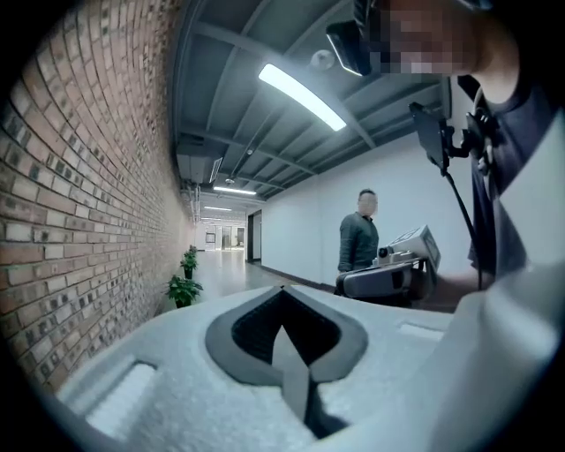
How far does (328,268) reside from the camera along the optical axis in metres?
2.628

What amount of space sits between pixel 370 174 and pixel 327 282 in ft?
7.546

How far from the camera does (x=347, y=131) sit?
187.5 cm

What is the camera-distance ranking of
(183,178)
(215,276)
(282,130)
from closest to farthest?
(282,130) < (183,178) < (215,276)

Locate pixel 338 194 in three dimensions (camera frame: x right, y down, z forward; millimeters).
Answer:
(1197, -598, 2660)

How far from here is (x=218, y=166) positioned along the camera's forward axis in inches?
90.25

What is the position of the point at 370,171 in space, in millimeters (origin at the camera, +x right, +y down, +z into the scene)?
(1639, -951, 2125)

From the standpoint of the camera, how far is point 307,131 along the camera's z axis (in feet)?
6.127

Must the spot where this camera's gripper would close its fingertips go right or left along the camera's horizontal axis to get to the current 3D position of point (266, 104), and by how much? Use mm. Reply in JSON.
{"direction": "left", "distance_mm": 215}

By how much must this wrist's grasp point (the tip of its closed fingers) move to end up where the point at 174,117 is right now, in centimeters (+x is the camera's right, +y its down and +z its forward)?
(-143.2, -145.4, 109.8)

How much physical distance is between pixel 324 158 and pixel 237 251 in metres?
3.721

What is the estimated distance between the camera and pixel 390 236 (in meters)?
1.768

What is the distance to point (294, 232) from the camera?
11.823 ft

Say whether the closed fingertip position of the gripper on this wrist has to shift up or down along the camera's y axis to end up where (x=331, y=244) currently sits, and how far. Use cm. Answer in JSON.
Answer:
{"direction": "down", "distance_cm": 40.3}

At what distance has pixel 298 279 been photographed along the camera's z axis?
323.9cm

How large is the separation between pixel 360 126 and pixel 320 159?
1.265 metres

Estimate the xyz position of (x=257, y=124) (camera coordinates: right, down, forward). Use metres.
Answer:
(-0.378, -1.545, 1.792)

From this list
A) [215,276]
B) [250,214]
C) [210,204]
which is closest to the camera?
[215,276]

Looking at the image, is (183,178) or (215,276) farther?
(215,276)

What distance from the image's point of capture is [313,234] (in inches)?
120.99

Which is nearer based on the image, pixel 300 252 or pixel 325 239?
pixel 325 239

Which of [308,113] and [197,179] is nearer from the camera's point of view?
[308,113]

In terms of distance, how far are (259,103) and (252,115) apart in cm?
23.2

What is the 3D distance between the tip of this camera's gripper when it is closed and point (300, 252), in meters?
3.338

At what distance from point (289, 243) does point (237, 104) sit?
3265mm

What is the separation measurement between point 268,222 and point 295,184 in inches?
63.30

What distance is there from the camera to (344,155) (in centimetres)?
254.0
